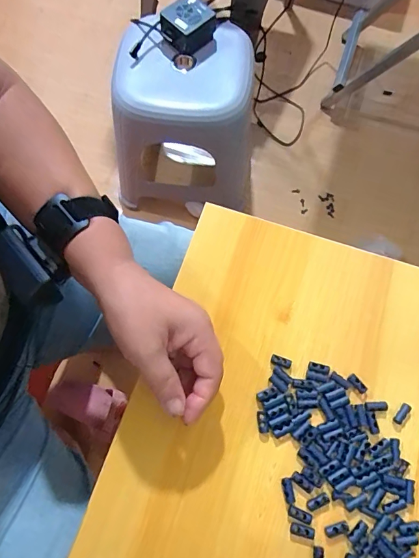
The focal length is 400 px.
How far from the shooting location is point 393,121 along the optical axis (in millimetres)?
1084

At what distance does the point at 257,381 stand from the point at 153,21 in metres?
0.67

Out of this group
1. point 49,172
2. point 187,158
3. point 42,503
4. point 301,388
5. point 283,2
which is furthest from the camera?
point 283,2

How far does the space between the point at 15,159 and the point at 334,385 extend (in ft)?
1.04

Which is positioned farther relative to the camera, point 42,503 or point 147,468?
point 42,503

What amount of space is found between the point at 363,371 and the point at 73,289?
1.003 ft

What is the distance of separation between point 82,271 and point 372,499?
286 millimetres

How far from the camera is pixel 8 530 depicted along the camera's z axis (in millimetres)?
353

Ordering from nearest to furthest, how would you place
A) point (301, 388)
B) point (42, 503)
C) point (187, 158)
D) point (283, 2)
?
point (301, 388) < point (42, 503) < point (187, 158) < point (283, 2)

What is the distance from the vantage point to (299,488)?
0.32 meters

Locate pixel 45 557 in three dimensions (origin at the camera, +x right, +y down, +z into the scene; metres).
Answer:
(-0.143, 0.244, 0.348)

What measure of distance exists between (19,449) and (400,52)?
1.02 m

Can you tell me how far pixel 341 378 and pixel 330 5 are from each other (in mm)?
1293

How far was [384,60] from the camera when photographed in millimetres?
912

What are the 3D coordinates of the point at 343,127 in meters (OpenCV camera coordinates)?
(0.354, -0.400, 1.053)

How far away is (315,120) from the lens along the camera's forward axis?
105.7 cm

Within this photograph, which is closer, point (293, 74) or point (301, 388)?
point (301, 388)

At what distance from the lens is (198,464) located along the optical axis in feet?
1.06

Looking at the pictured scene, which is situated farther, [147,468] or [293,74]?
[293,74]

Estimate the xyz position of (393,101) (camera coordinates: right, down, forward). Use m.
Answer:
(0.504, -0.488, 1.090)

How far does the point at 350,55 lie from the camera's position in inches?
44.30

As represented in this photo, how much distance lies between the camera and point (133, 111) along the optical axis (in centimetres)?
70.2

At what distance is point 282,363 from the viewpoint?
1.147ft
